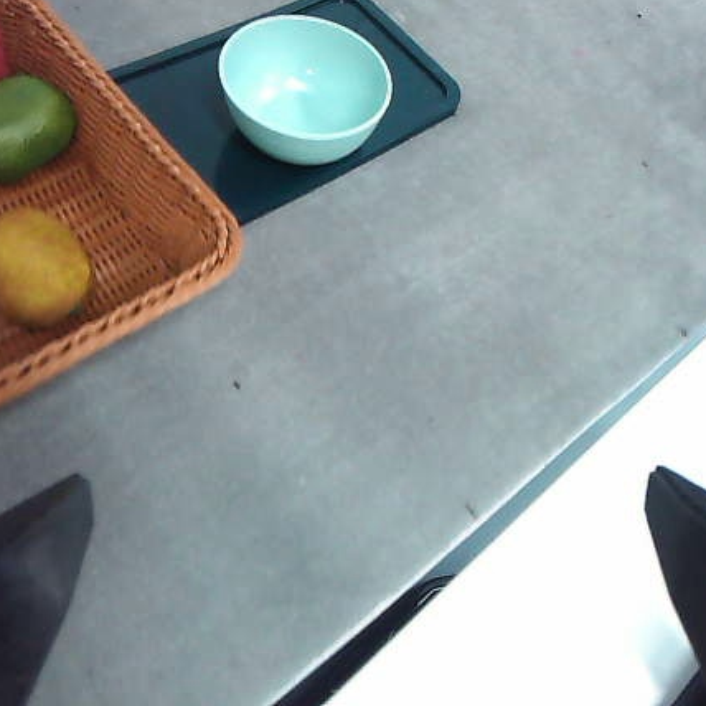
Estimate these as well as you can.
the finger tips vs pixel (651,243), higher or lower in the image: lower
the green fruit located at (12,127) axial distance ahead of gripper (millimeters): 352
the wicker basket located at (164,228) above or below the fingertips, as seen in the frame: above
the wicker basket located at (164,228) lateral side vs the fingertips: left
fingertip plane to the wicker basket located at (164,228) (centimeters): 35
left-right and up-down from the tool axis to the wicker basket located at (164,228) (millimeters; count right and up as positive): -131, -44
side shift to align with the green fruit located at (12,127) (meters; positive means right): -0.21
